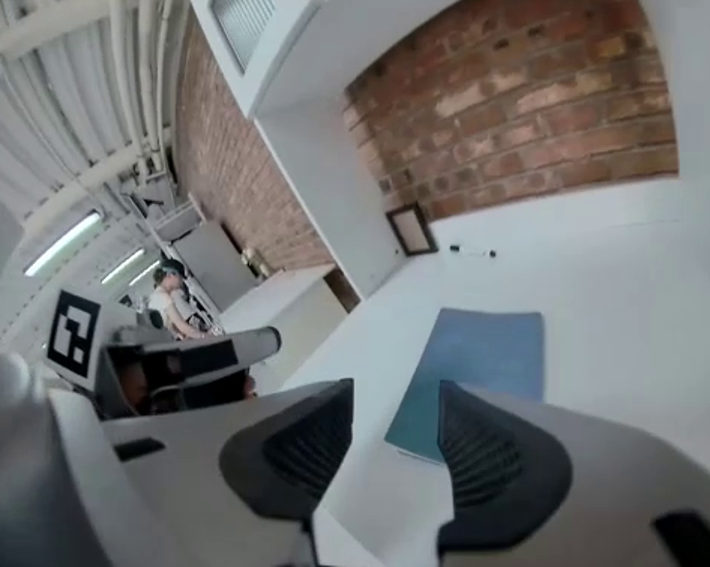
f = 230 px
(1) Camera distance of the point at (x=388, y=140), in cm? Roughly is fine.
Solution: 58 centimetres.
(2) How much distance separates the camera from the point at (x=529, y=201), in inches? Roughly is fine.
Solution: 15 inches.
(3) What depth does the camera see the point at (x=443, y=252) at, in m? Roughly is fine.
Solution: 0.58 metres.
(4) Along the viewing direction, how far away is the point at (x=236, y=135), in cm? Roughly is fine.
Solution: 111 centimetres.
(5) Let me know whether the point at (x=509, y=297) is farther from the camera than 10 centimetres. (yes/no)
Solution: Yes.
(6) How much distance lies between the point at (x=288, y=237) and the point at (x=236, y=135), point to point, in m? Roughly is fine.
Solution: 0.68 metres.
